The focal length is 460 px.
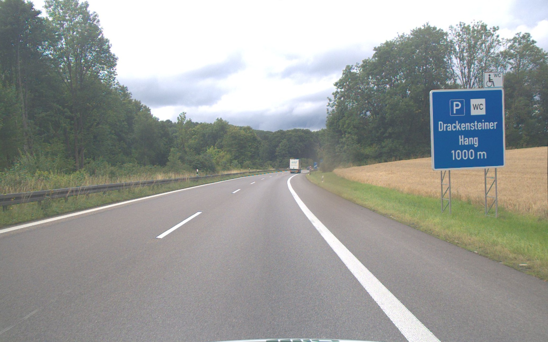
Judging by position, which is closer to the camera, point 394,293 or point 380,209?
point 394,293

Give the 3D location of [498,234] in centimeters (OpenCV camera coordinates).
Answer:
(472, 135, 987)

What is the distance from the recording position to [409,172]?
160ft

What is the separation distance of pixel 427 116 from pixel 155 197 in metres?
13.7

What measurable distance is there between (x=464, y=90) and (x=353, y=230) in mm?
7961

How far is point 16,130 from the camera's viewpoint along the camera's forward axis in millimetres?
39053

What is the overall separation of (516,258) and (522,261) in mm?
224

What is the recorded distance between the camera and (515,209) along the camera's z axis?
19.6m

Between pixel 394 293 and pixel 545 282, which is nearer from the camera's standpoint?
pixel 394 293

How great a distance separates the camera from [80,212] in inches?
609

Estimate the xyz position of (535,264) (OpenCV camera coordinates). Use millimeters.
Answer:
(4215, 1508, 7573)

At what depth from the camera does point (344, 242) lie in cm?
979

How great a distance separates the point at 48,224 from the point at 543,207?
17028mm

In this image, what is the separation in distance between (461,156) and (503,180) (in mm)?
12962

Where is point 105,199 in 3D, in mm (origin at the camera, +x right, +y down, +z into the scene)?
(-7133, 1234, 19005)

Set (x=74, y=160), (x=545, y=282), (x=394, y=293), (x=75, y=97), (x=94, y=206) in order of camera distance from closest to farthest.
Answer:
(x=394, y=293), (x=545, y=282), (x=94, y=206), (x=74, y=160), (x=75, y=97)

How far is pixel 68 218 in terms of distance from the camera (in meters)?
13.6

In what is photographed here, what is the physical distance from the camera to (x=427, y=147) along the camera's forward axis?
60.0 feet

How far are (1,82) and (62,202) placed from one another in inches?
1112

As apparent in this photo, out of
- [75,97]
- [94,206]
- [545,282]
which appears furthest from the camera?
[75,97]

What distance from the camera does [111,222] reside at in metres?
12.9

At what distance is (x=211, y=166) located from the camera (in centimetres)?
6264

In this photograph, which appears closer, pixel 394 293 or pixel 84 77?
pixel 394 293
